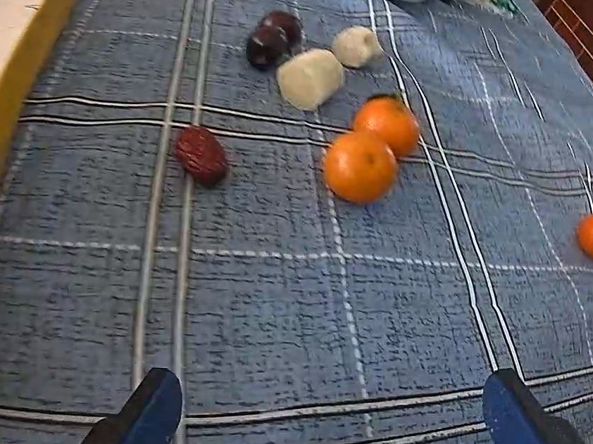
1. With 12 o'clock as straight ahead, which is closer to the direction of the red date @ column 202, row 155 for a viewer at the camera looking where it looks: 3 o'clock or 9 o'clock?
9 o'clock
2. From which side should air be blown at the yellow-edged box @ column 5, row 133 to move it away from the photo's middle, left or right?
Right
